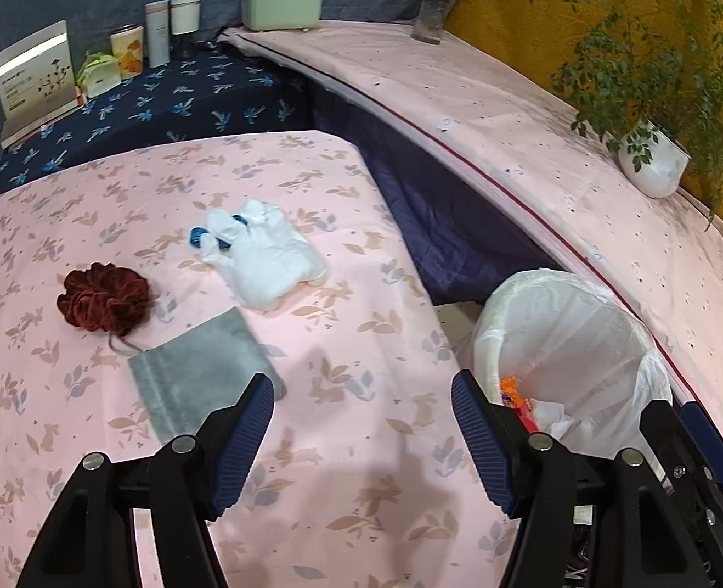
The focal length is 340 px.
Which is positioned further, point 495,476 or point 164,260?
point 164,260

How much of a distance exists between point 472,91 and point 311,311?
57.4 centimetres

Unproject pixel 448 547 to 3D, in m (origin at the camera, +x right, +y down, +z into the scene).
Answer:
(0.057, 0.167, 0.171)

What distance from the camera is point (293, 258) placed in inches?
9.57

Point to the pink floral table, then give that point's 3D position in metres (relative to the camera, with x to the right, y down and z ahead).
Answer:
[359,480], at (-0.001, 0.119, 0.194)

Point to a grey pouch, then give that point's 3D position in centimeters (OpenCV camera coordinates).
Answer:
(201, 369), at (-11.2, 5.3, 21.3)

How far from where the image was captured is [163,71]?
590 millimetres

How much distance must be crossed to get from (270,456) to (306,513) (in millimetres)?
43

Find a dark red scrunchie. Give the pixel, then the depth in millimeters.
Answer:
(104, 298), 200 millimeters

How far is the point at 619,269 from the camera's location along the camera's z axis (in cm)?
30.7

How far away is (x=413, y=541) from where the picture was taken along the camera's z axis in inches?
6.82

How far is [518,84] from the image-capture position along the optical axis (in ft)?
2.35

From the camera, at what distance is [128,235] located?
269mm

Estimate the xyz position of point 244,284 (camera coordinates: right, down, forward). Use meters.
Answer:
(-0.087, -0.007, 0.242)

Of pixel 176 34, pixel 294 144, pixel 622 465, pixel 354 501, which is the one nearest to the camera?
pixel 622 465

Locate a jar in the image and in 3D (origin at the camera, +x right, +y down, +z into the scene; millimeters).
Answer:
[125,48], at (-567, -584, 491)

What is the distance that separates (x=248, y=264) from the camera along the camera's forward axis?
0.24 m

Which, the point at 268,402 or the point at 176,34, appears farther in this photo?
the point at 176,34

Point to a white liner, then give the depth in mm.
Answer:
(568,337), 365 mm

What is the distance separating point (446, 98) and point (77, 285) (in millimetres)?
590

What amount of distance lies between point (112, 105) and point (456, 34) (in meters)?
1.08

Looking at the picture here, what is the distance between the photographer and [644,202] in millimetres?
470
